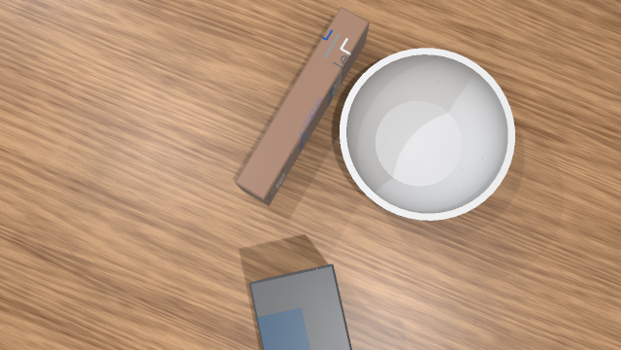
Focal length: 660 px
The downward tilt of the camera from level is 82°.
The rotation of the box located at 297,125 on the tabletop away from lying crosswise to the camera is 60°.
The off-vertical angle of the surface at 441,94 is 48°.
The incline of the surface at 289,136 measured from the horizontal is 0°.
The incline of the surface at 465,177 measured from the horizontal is 45°.
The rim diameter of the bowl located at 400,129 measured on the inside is 78 mm.
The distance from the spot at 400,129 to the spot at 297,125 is 62 mm.
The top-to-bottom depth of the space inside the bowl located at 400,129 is 27 mm.
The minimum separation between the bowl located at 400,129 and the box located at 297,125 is 9 mm.
